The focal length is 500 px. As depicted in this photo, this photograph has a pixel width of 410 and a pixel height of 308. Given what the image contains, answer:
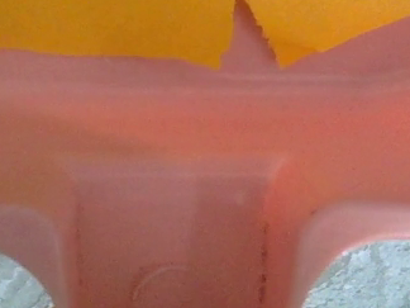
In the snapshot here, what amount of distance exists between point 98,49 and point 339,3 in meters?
0.04

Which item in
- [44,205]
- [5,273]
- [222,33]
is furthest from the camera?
[5,273]

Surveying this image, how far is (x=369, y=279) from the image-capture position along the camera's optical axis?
0.498 ft

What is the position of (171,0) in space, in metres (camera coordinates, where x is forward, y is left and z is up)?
(0.073, 0.005, 0.023)

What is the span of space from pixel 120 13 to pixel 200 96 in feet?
0.06

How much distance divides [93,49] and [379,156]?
4.3cm

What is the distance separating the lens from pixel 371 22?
0.08 metres

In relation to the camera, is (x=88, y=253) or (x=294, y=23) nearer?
(x=88, y=253)

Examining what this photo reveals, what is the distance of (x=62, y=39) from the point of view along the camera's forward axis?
73mm

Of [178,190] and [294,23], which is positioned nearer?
[178,190]

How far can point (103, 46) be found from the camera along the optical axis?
0.07 metres

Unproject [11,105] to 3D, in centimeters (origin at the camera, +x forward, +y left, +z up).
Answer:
(6.8, 2.7, 0.7)

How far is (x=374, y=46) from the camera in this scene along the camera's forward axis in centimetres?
8.0

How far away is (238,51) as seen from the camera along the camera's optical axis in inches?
3.02

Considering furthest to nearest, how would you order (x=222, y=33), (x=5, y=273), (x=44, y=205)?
(x=5, y=273), (x=222, y=33), (x=44, y=205)

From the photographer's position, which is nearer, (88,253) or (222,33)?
(88,253)

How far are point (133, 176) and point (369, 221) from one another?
27 millimetres

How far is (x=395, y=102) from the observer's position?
3.04 inches

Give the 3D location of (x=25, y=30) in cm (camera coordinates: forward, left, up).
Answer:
(7.2, 2.7, 1.8)

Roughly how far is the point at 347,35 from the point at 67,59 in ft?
0.14

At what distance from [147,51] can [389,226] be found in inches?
1.64

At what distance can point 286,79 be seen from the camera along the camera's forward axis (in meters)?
0.08

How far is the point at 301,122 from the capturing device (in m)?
0.07
